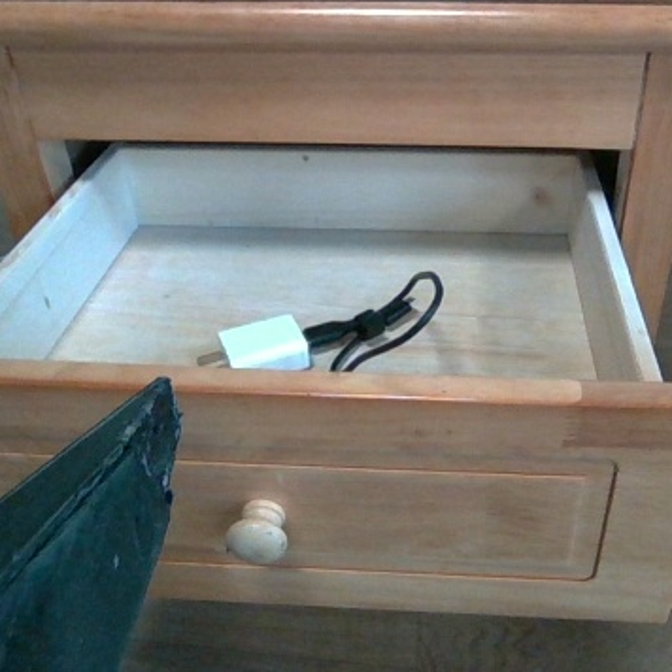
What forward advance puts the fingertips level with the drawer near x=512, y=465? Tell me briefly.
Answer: About 13.7 cm, forward only.
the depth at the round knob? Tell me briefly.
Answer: That's 30.6 cm.
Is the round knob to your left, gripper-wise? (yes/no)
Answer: yes
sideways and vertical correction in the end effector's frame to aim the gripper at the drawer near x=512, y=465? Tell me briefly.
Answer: Shift 3.2 cm right and 16.4 cm down.
